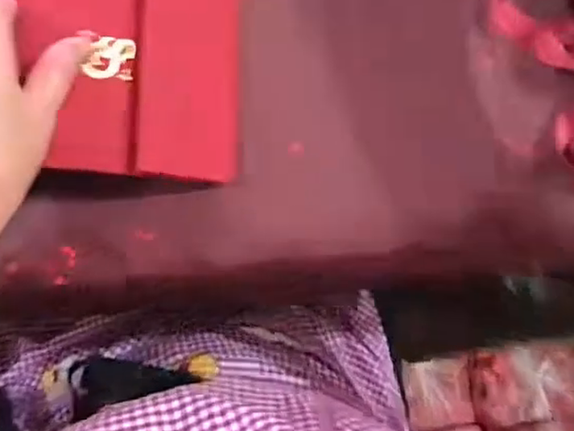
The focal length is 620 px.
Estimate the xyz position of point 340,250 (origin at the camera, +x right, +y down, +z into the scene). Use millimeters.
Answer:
(37, 23, 455)

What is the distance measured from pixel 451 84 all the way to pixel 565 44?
80 millimetres

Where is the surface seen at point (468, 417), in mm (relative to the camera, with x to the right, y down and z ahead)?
(264, 294, 979)

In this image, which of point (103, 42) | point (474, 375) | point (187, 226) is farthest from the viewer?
point (474, 375)

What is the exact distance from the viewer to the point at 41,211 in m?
0.378

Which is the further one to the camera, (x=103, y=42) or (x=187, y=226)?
(x=187, y=226)

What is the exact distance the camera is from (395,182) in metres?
0.448

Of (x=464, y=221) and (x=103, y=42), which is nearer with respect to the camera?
(x=103, y=42)

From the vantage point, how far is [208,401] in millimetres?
318

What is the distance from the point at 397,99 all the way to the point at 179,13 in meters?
0.164

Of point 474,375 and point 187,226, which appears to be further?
point 474,375

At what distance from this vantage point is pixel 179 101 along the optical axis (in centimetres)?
37.9

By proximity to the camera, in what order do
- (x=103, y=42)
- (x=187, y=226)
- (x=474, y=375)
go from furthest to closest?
(x=474, y=375)
(x=187, y=226)
(x=103, y=42)

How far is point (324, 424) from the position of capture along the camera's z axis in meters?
0.331

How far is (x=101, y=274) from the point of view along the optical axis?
0.409 meters

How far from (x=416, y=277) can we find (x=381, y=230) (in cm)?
4.1

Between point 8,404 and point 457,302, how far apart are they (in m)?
0.450

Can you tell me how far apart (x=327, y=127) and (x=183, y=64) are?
0.119 meters

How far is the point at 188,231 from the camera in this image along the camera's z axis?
43.6 cm

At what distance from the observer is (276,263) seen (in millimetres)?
453

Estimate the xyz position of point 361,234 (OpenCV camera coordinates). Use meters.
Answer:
(0.052, 0.012, 0.453)

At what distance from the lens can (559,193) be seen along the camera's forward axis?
0.434m

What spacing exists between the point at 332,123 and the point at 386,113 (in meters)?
0.038
